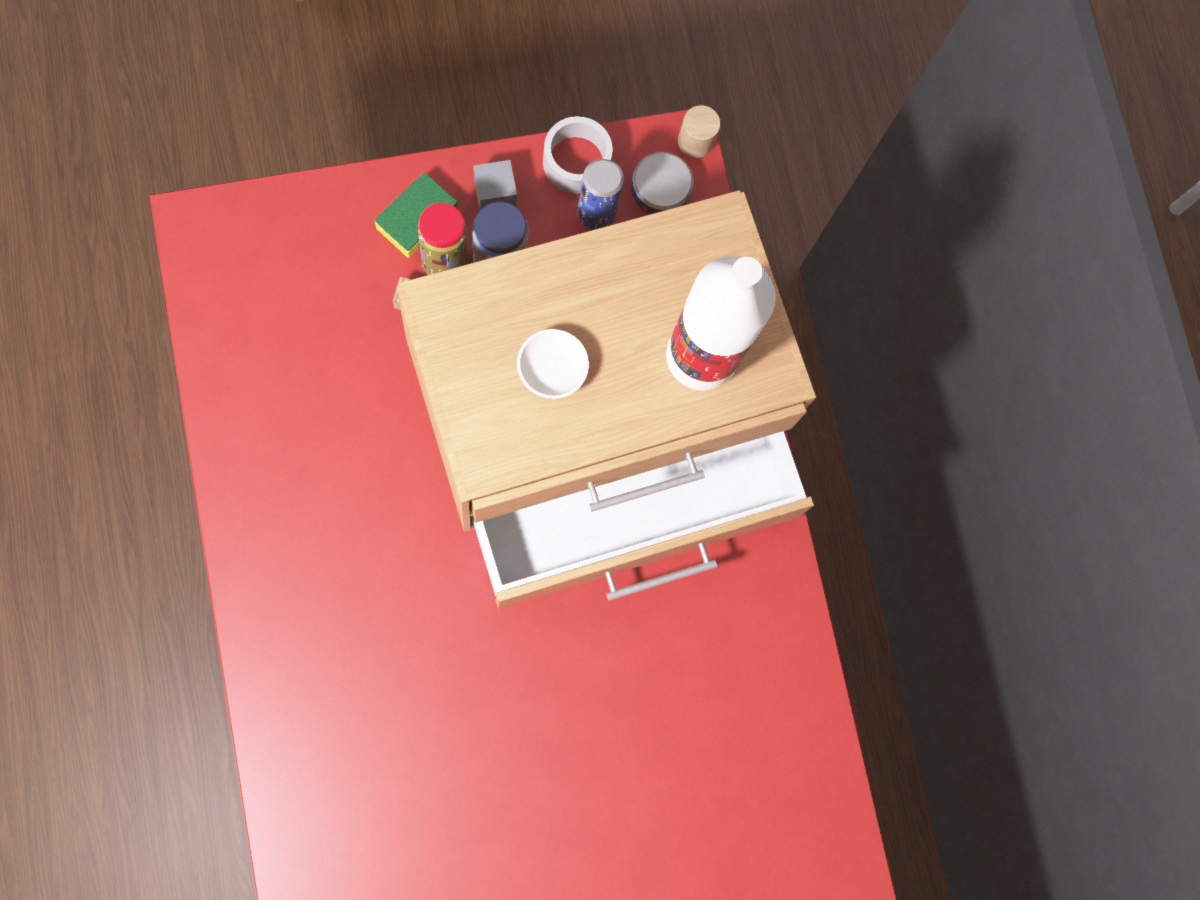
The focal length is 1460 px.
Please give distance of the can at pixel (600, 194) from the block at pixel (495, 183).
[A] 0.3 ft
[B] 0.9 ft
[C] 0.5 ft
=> C
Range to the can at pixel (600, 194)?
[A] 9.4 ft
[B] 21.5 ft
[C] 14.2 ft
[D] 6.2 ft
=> D
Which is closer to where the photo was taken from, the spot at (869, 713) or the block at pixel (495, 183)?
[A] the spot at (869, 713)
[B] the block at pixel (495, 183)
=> B
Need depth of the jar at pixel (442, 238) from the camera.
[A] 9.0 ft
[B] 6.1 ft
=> B
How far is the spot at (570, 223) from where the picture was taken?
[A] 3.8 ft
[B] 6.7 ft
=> B
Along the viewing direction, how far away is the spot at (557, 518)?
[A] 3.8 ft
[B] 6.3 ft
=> B
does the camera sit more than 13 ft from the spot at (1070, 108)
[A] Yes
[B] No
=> B
